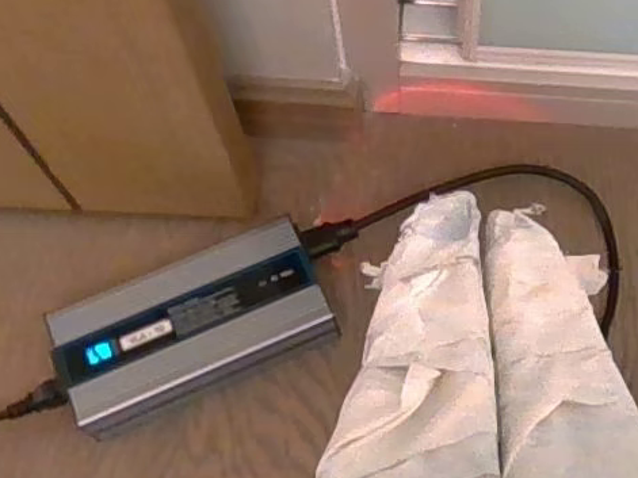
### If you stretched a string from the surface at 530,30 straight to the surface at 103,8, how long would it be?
38.8 centimeters

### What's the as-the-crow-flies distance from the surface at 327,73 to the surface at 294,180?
10.6 centimeters

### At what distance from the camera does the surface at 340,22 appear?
76.5 centimeters

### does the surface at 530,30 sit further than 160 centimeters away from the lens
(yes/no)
No

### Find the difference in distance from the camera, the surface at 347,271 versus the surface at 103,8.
23.2 centimeters

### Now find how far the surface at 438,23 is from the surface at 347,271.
24.8 centimeters

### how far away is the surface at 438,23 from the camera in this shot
82.6 centimeters

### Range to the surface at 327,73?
82.9 centimeters

